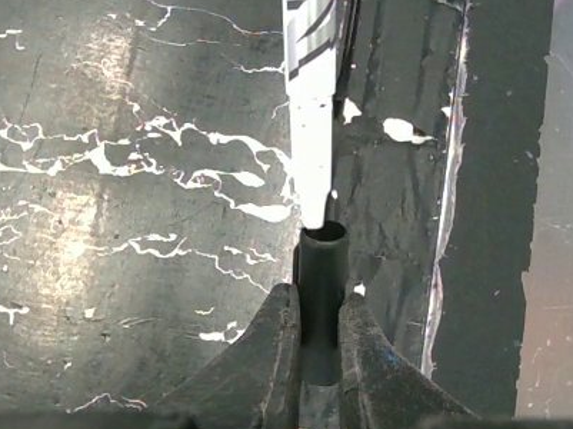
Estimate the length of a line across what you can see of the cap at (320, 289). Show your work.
Physical size: about 3.7 cm
Opposite edges: (316, 384), (323, 223)
Apparent size = sqrt((323 - 316)^2 + (384 - 223)^2) = 161 px
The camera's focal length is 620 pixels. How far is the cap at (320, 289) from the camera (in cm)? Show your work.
Distance = focal length * physical size / apparent size = 620 * 3.7 / 161 = 14.2 cm
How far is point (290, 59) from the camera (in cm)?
11.7
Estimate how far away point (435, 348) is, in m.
0.326
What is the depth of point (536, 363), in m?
0.339
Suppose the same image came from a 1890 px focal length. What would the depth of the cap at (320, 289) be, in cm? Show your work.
Distance = focal length * physical size / apparent size = 1890 * 3.7 / 161 = 43.4 cm
